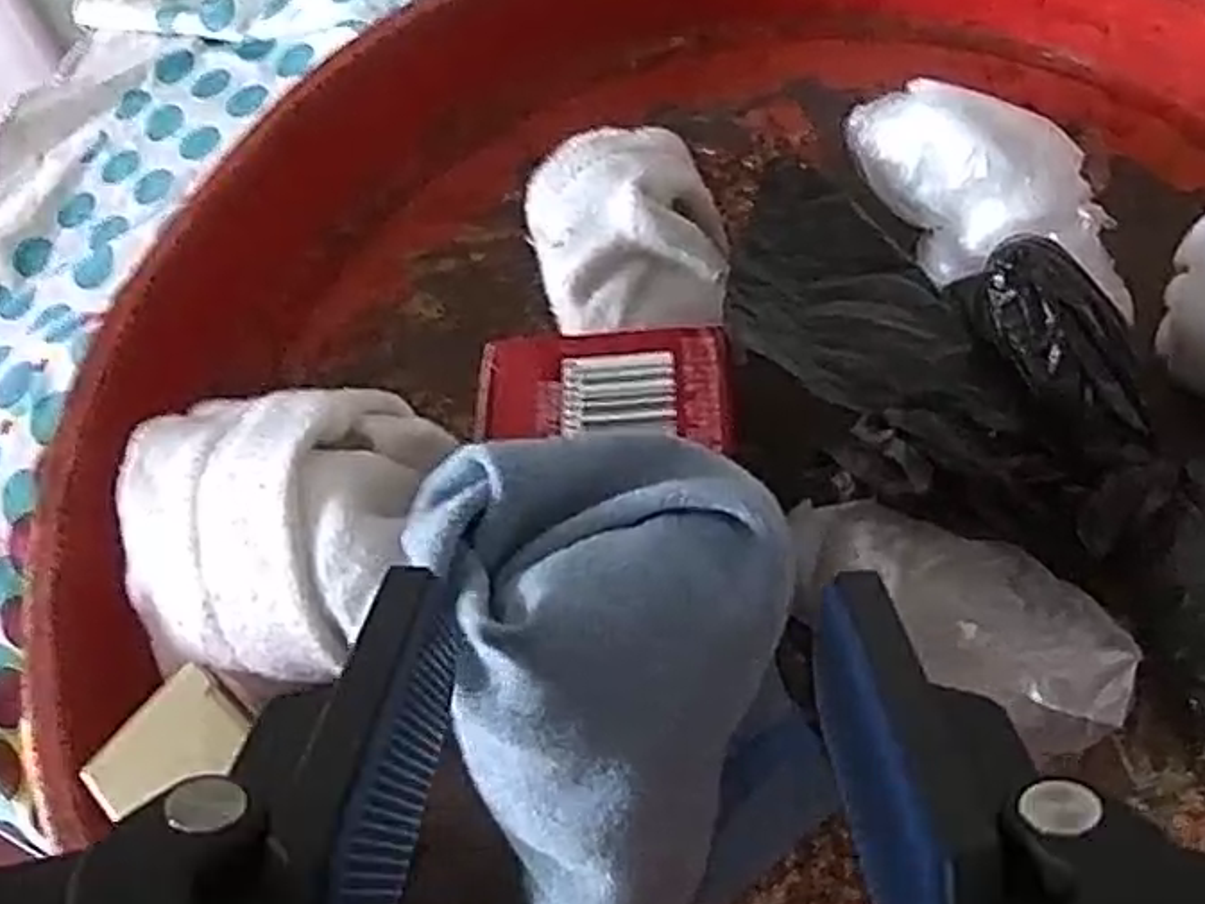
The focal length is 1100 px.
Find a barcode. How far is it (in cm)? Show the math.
Position in the image: (604, 394)
Edges: (560, 394), (675, 392)
Apparent size = √((675 - 560)² + (394 - 392)²) = 115 px
Real size ≈ 2.0 cm
Distance from the camera = focal length × real size / apparent size = 1100 × 2.0 / 115 = 19.1 cm
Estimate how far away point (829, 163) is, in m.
0.272
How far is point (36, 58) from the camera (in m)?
0.859
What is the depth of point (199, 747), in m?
0.143
